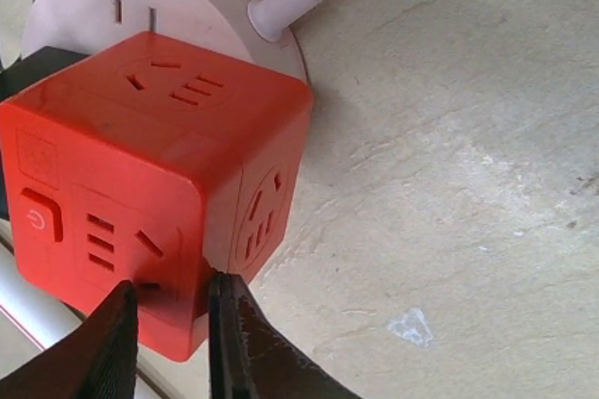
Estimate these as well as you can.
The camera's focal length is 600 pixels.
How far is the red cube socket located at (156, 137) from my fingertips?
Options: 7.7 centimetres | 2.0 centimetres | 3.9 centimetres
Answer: 3.9 centimetres
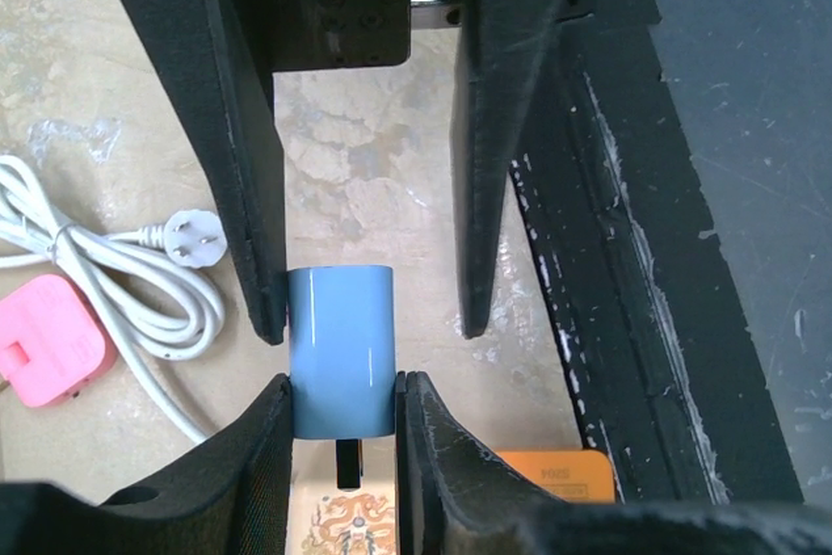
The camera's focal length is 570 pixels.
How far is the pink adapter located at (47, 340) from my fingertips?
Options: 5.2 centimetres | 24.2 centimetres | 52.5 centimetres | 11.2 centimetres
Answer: 24.2 centimetres
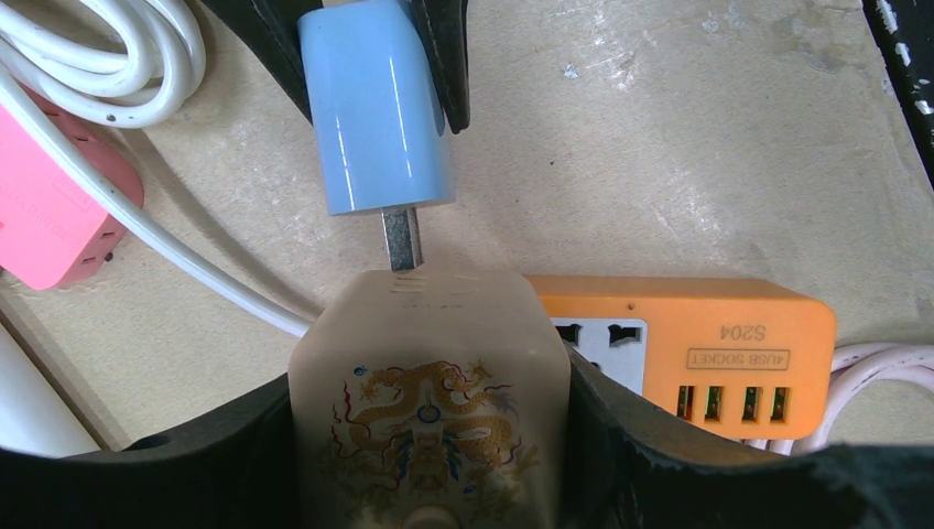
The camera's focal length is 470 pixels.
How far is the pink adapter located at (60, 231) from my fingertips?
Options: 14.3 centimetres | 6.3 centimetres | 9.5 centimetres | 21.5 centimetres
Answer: 14.3 centimetres
